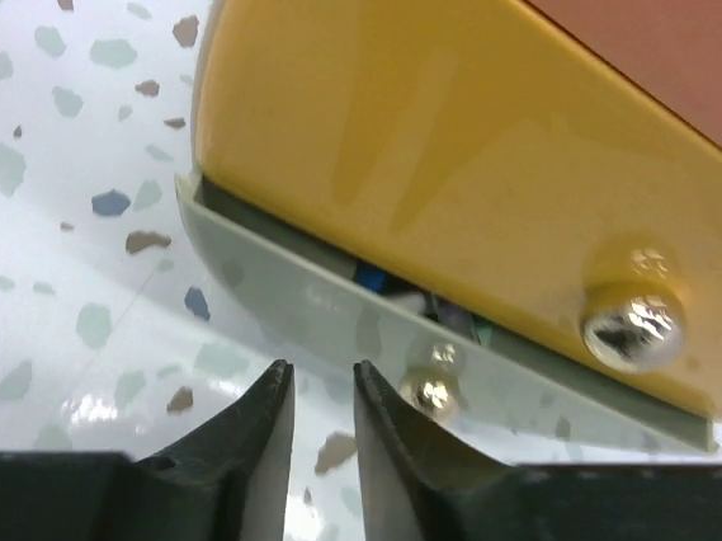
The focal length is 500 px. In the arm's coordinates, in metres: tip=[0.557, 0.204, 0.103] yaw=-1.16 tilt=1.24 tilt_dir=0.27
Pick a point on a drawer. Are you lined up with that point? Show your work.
Drawer: pixel (511, 384)
Going straight down, the gripper lands at: (255, 409)
Gap right in the image ~ 0.068 m
Gap up in the image ~ 0.001 m
Image right, in the arm's axes = (cos(yaw), sin(yaw)) = (cos(-1.16), sin(-1.16)) = (0.399, -0.917)
Image up, in the arm's axes = (-sin(yaw), cos(yaw)) = (0.917, 0.399)
Move = gap right * image right + gap up * image up = 0.068 * (0.399, -0.917) + 0.001 * (0.917, 0.399) = (0.028, -0.062) m
New position = tip + move = (0.557, 0.204) + (0.028, -0.062) = (0.585, 0.142) m
Distance to move = sqrt(0.028**2 + (-0.062)**2) = 0.068 m
Lined up (within 0.02 m)? 0.068 >= 0.02, so no
